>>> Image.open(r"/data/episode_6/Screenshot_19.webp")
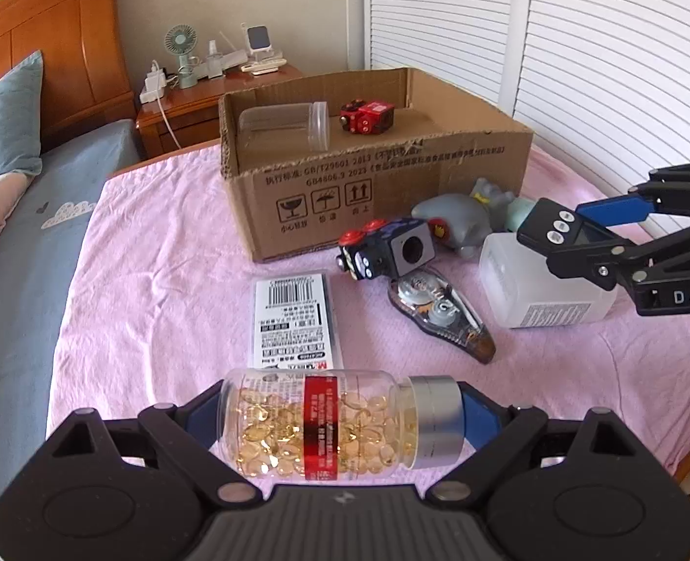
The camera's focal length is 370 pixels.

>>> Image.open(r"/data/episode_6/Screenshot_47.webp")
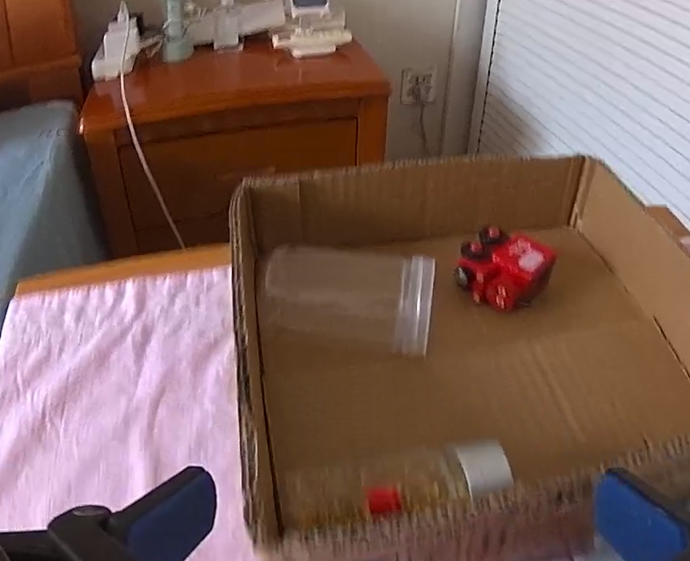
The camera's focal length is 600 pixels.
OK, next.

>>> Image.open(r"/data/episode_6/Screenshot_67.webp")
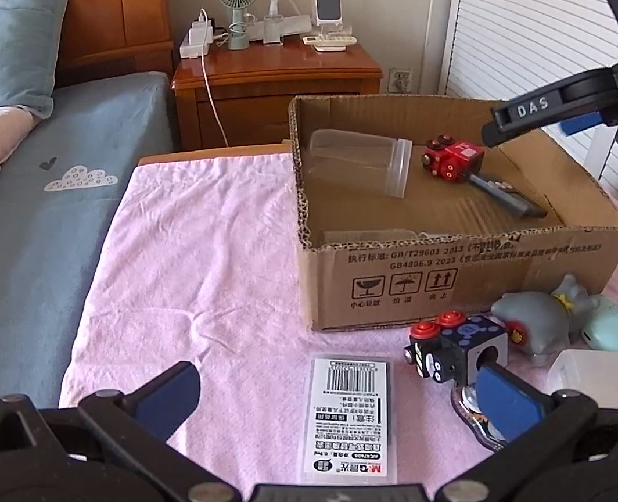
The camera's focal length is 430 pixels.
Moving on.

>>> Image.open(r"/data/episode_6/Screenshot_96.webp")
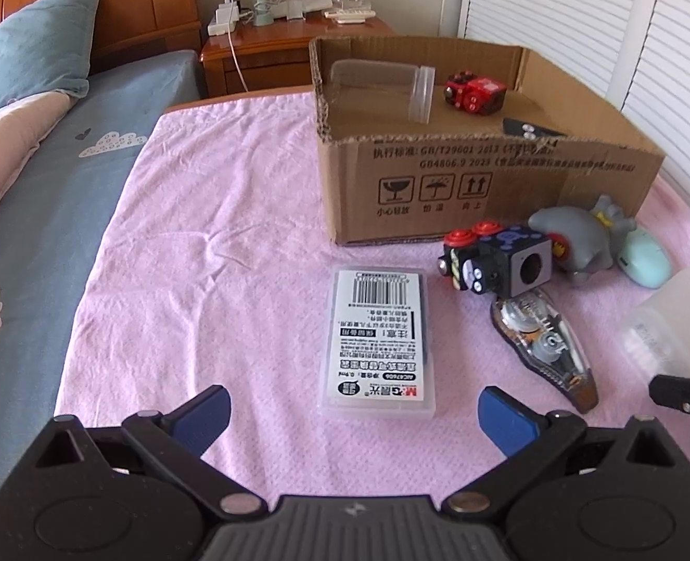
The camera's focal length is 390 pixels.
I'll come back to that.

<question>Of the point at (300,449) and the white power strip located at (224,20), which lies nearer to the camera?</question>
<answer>the point at (300,449)</answer>
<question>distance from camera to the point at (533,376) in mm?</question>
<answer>186 millimeters</answer>
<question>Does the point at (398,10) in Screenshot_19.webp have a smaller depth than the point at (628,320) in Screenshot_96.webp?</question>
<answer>no</answer>
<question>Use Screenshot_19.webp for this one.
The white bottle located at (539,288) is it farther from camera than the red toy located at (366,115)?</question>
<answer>no</answer>
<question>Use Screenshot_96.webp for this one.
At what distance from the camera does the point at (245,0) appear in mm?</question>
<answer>913 millimeters</answer>
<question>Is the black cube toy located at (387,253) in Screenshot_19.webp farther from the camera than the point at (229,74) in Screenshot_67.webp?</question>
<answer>no</answer>
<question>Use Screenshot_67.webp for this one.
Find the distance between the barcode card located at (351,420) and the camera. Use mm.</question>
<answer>235 millimeters</answer>
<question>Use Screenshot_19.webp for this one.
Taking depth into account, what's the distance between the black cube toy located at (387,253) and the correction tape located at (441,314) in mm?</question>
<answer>50 millimeters</answer>
